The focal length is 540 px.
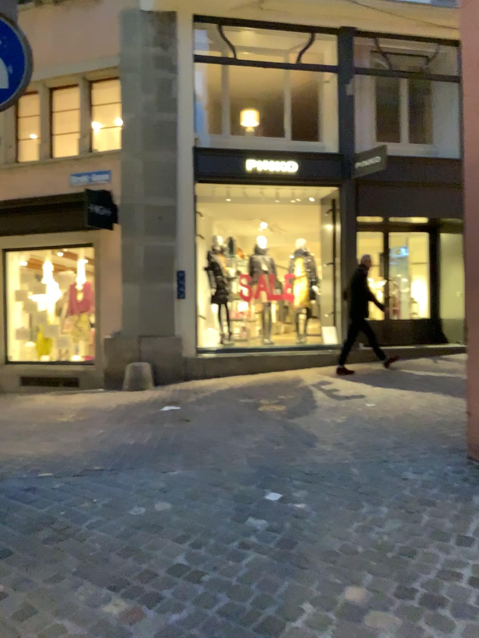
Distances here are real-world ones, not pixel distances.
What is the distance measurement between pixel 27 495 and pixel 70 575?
1.04 metres

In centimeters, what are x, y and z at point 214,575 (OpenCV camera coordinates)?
(-10, 107, 217)

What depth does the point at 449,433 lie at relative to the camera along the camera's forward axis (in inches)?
151

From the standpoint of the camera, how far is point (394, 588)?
2016 millimetres

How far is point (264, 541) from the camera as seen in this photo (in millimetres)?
2424

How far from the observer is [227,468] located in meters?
3.46

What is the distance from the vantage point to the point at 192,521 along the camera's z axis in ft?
8.76

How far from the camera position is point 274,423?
15.2ft

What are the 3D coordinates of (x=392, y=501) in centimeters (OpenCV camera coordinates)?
(80, 99, 282)

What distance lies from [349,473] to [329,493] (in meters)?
0.37

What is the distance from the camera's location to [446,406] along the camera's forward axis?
446cm

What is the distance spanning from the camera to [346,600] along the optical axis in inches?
77.0

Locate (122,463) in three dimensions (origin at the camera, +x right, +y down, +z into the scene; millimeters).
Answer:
(-800, 1044, 3705)

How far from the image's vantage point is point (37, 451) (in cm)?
415

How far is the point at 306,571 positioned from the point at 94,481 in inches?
66.0
